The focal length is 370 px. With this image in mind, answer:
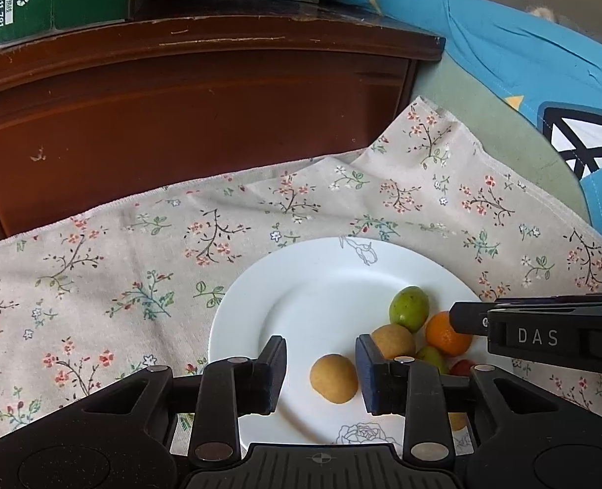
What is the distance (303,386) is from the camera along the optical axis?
209mm

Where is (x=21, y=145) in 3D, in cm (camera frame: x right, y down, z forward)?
(-23.1, -8.3, 23.2)

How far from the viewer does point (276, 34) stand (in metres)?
0.262

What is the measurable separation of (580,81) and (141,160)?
0.381m

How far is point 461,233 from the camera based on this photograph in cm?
34.2

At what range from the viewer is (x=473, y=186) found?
326 millimetres

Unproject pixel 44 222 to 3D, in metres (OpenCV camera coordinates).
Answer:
(-0.241, -0.022, 0.284)

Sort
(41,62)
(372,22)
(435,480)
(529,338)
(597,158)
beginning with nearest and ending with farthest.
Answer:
(435,480), (529,338), (41,62), (597,158), (372,22)

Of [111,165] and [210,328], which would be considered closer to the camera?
[210,328]

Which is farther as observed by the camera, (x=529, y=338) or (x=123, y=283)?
(x=123, y=283)

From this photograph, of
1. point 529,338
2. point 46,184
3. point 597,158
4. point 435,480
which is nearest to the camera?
point 435,480

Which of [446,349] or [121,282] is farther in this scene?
[121,282]

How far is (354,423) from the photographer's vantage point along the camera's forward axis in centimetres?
19.4

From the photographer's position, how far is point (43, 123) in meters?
0.232

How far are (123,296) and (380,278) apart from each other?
0.636 ft

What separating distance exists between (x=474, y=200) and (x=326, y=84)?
184 mm

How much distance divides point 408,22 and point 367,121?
144mm

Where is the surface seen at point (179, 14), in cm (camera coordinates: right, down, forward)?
(-9.8, -18.1, 23.8)

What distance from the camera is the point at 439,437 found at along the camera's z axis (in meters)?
0.062

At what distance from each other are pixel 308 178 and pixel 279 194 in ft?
0.134

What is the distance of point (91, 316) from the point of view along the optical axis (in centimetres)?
22.5

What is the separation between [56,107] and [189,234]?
156mm

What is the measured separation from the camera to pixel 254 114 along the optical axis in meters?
0.324
